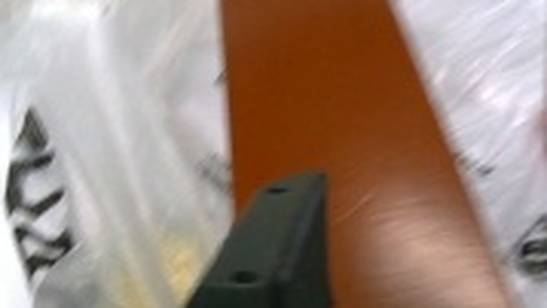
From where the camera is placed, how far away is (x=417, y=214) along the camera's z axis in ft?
0.431

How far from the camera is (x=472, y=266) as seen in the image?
12.0 cm

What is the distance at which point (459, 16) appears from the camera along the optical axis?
0.254 meters

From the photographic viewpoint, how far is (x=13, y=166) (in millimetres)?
186

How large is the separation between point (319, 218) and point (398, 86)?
7.3 cm

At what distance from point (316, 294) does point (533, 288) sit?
100mm

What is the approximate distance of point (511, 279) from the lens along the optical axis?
169 millimetres

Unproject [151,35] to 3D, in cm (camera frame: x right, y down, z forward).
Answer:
(-4.1, -4.2, 25.4)

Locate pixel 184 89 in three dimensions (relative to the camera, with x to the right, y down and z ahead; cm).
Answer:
(-3.1, -2.3, 26.1)

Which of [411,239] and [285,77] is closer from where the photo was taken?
[411,239]

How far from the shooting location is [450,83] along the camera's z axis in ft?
0.747

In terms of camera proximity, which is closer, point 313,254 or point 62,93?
point 313,254

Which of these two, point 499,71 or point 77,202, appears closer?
point 77,202

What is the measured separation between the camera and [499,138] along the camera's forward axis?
20.4cm

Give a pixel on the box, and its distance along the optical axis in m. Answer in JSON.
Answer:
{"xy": [380, 230], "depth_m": 0.130}

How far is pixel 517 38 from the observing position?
236 mm

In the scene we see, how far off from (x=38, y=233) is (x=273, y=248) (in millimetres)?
101
